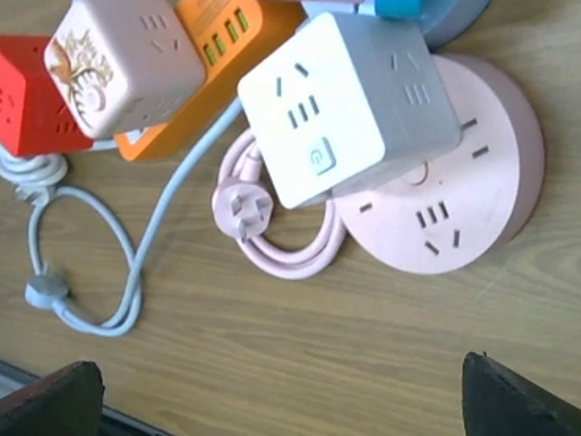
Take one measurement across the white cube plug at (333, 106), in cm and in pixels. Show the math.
Actual span ≈ 7.8 cm
Edge pixels: (258, 142), (433, 61)
Span in pixels = √((433 − 258)² + (142 − 61)²) = 193 px
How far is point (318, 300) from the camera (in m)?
0.386
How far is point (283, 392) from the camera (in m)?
0.431
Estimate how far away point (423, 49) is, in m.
0.251
